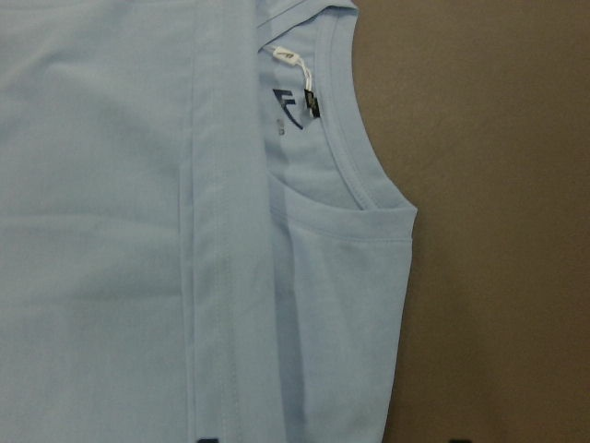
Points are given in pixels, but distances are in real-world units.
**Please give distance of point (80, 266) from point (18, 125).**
11.4 centimetres

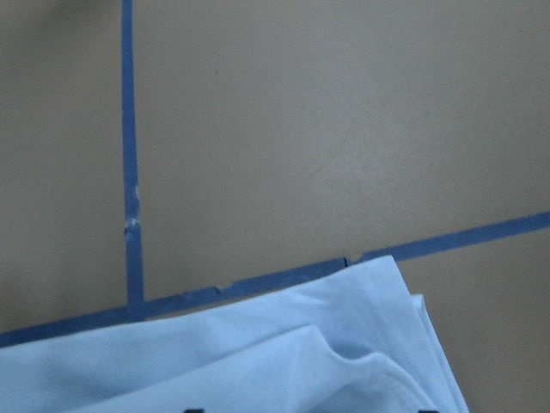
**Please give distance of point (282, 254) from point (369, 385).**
8.6 centimetres

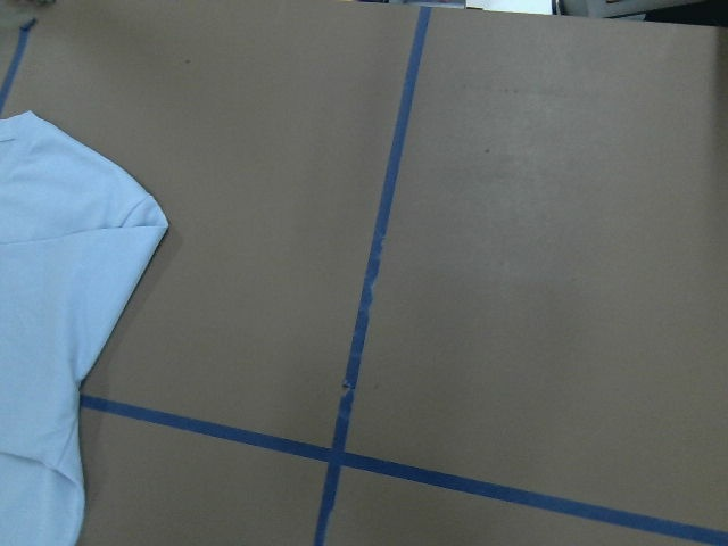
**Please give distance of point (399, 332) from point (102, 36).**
41.9 centimetres

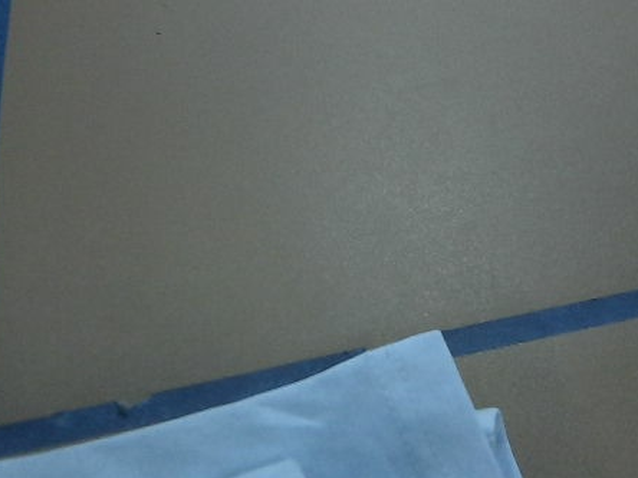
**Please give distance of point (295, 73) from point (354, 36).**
3.7 centimetres

